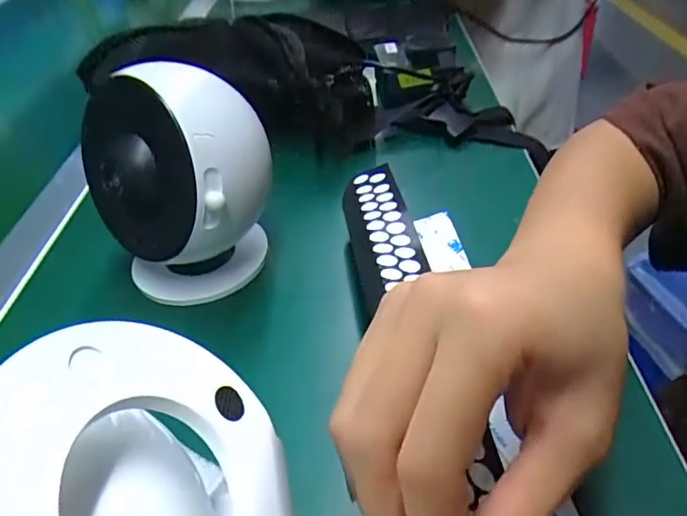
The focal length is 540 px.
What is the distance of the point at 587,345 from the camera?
0.452ft

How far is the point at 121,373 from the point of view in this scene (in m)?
0.12

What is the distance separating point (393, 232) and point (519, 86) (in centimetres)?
61.0

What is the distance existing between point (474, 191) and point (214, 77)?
23.9cm

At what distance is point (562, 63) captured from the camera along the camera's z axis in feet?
2.78

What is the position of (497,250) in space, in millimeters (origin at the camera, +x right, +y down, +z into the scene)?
(138, -7, 481)

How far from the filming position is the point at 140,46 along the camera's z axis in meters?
0.46

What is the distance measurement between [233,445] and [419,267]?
0.14 meters

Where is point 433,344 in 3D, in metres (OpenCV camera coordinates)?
(0.023, 0.022, 0.137)

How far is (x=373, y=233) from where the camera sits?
10.85 inches

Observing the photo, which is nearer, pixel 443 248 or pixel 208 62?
pixel 443 248

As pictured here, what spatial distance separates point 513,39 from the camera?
778 millimetres

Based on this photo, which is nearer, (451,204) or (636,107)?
(636,107)

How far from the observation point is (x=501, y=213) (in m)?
0.46

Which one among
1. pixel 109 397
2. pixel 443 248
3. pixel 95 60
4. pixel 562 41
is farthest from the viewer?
pixel 562 41

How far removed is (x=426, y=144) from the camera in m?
0.42

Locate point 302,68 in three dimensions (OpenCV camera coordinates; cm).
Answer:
(-3.0, -13.6, 38.3)

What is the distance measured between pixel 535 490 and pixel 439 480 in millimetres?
31

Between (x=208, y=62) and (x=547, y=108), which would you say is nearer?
(x=208, y=62)

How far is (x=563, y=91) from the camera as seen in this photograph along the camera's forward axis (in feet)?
2.91

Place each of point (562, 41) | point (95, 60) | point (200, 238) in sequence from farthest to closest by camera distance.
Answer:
point (562, 41) > point (95, 60) > point (200, 238)

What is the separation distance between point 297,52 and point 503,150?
0.578 ft

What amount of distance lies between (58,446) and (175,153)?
0.572 ft
